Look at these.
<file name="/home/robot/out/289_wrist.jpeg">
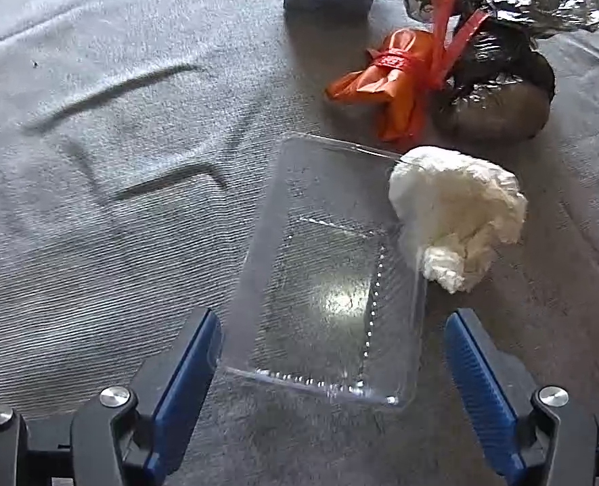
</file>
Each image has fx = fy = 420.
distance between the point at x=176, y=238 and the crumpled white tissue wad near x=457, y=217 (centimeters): 11.1
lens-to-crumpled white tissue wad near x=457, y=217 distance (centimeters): 14.3
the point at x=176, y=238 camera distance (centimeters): 16.7
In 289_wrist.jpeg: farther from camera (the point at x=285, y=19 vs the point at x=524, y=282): point at x=285, y=19
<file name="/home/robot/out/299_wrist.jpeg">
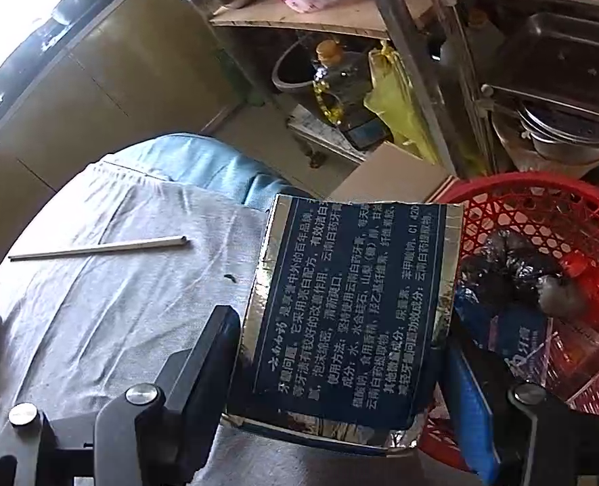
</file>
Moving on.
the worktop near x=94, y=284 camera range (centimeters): 45.8
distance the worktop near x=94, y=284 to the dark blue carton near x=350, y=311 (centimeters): 44.2
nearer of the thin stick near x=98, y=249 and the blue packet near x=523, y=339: blue packet
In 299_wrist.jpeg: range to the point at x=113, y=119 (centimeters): 142.3
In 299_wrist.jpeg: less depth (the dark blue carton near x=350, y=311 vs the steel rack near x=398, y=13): dark blue carton
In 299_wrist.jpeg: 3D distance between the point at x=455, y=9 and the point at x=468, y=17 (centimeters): 35.1
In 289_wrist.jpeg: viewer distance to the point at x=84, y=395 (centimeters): 13.8
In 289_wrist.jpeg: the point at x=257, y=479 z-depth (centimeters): 13.0
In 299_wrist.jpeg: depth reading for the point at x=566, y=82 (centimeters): 43.0
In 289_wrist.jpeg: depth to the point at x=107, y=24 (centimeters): 22.6
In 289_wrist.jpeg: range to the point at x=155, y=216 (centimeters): 17.0
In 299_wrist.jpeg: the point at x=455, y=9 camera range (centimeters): 40.2
